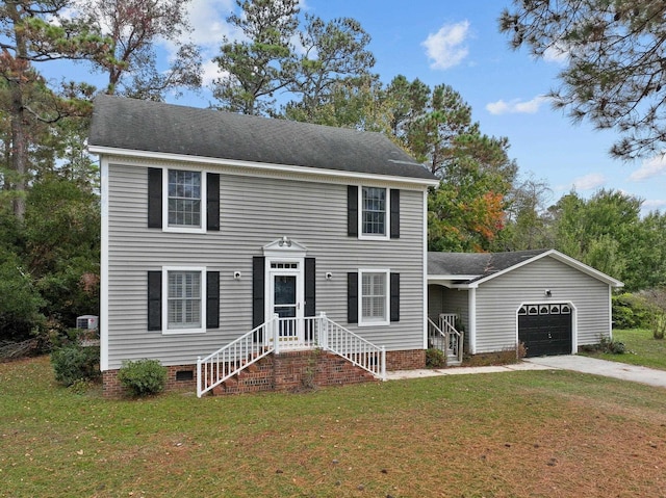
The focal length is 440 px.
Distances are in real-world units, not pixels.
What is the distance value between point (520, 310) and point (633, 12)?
10.9 meters

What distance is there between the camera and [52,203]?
16578mm

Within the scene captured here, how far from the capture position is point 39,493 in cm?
490

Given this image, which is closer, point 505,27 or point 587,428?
point 505,27

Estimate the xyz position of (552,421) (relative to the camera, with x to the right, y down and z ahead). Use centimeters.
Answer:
(381, 300, 770)

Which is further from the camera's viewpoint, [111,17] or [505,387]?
[111,17]

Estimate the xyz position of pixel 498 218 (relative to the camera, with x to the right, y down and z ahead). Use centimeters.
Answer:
(990, -180, 2644)

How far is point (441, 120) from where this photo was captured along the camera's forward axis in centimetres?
2594

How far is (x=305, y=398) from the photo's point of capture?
9.23 m

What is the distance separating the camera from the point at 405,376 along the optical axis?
11.6 m

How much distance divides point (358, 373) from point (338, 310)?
6.08ft

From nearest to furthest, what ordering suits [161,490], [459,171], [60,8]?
1. [161,490]
2. [60,8]
3. [459,171]

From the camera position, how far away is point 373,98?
26.2 m

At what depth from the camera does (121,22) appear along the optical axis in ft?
69.6

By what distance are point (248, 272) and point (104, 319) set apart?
3.32m

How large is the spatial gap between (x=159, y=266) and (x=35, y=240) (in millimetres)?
8607

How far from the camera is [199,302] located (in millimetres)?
10562

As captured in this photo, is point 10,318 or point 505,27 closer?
point 505,27

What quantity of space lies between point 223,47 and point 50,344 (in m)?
18.9

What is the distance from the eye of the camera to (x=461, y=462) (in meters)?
5.87

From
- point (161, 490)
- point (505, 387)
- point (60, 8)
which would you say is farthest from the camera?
point (60, 8)

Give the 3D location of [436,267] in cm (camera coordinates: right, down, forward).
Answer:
(352, 64, 1505)

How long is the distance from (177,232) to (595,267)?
22469 mm
